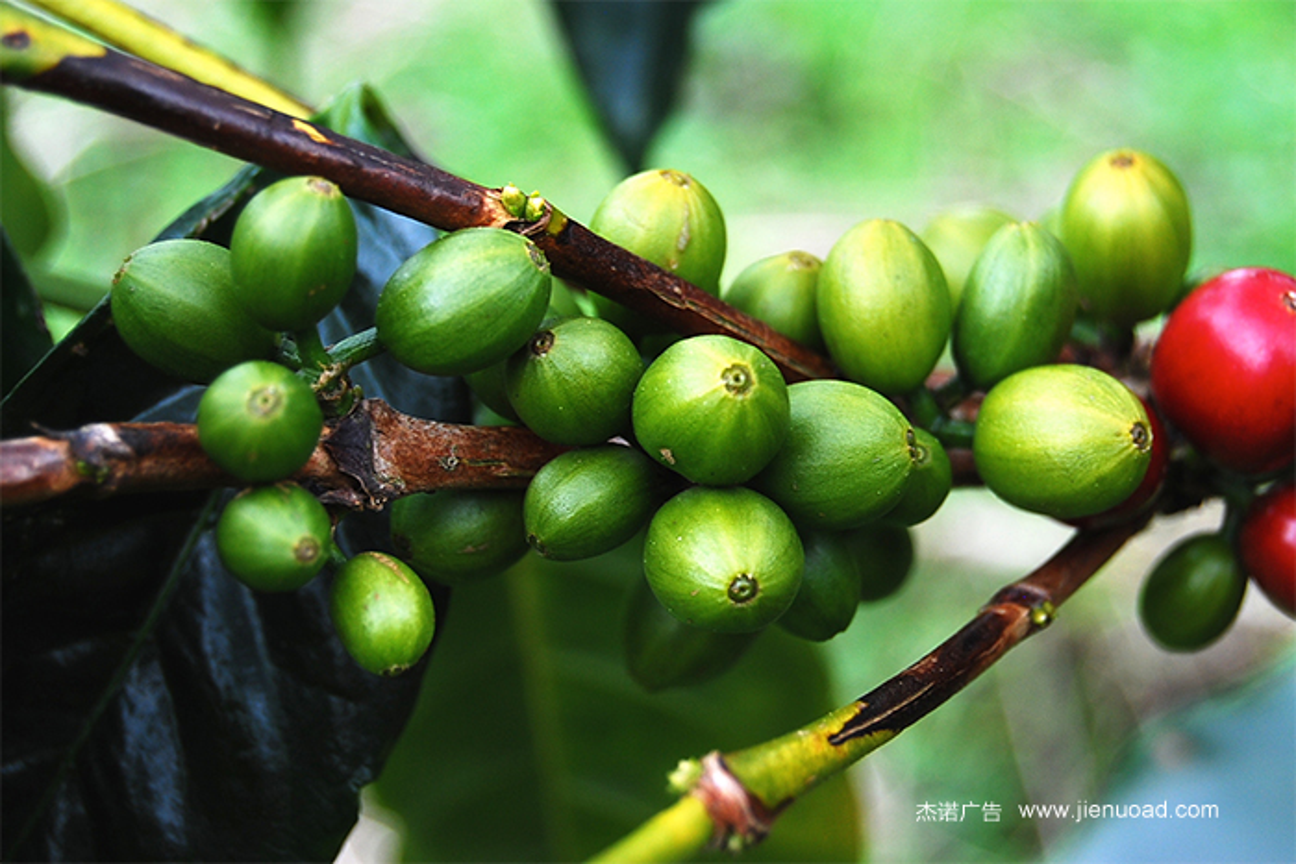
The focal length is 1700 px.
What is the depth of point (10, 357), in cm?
12.9
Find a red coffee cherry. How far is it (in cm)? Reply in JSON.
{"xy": [1233, 369], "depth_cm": 12.8}
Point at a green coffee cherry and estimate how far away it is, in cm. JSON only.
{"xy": [1128, 235], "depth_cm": 13.7}
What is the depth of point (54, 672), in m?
0.123
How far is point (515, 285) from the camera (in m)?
0.106
